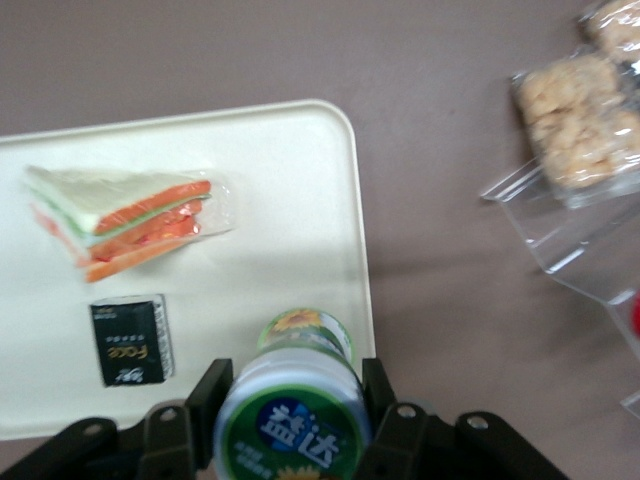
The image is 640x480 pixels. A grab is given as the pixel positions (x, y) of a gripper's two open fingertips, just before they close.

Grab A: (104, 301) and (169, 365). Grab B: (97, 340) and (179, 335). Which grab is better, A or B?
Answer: B

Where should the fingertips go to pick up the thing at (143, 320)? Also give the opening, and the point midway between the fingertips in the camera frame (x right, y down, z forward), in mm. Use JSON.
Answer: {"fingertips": [[93, 345], [182, 332]], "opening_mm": 86, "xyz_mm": [-171, 90, 350]}

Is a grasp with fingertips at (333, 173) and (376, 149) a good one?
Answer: Yes

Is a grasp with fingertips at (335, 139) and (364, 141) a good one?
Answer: Yes

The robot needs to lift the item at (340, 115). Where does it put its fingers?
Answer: [[332, 186], [380, 165]]

